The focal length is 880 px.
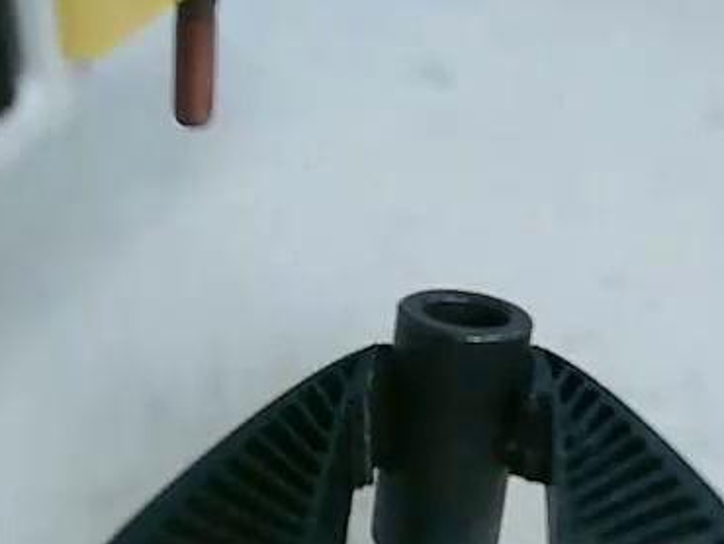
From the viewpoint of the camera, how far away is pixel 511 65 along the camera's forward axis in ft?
1.076

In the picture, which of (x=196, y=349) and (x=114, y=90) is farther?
(x=114, y=90)

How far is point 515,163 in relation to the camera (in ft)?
0.967

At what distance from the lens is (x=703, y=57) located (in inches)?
12.78

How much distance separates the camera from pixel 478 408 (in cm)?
12.2

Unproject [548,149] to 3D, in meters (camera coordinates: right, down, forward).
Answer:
(0.064, -0.042, 0.298)

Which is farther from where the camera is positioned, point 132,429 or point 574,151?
point 574,151

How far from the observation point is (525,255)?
0.268 m

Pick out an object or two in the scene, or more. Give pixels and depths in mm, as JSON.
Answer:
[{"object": "black sleeve", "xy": [452, 421], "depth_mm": 123}, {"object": "bolt", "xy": [194, 22], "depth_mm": 218}]

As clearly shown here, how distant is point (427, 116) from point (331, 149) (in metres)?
0.037

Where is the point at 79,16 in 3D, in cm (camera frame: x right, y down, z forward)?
(-4.3, -3.9, 14.2)

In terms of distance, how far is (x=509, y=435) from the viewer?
0.415 ft

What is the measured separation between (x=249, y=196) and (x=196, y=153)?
0.094ft

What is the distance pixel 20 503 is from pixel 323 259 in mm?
101

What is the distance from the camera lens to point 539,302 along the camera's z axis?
256 mm

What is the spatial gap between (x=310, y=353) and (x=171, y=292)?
4.7cm

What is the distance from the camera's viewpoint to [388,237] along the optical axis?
276mm
